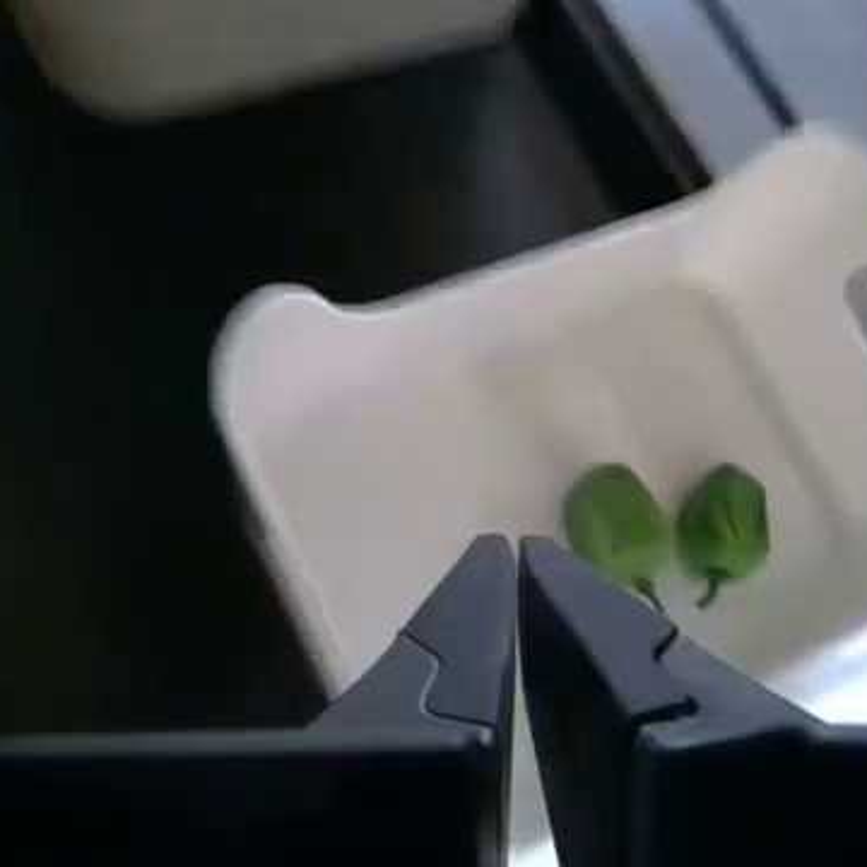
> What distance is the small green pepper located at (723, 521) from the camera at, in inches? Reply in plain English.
The distance from the camera to the small green pepper located at (723, 521) is 9.1 in.
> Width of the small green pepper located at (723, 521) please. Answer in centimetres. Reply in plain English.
A grasp on the small green pepper located at (723, 521) requires a jaw opening of about 3.2 cm.
